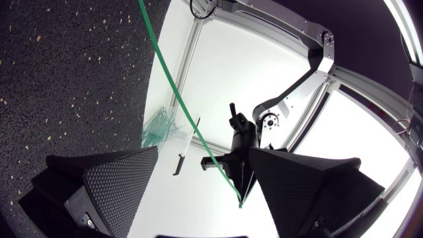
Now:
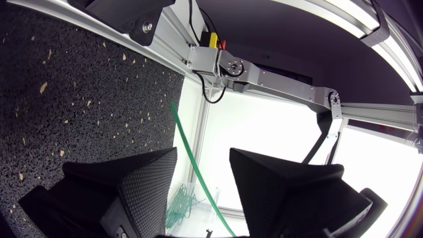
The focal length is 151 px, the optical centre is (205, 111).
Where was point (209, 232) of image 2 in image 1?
[182, 157]
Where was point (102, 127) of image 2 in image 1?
[80, 18]
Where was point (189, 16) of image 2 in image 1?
out of view
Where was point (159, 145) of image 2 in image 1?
[138, 52]
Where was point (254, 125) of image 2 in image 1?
[243, 58]
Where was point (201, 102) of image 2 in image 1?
[192, 27]
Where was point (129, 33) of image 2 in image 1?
out of view
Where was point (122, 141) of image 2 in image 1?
[97, 36]
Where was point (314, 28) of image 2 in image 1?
out of view
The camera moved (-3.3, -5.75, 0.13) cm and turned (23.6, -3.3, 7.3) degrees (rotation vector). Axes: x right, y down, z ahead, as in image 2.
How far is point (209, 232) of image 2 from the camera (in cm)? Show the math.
Match in image 1: (182, 157)
Lens distortion: too large to triangulate
Depth by eye ≈ 37.3 cm
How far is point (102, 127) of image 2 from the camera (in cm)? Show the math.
Match in image 1: (80, 18)
Lens distortion: too large to triangulate
Depth by eye ≈ 14.1 cm
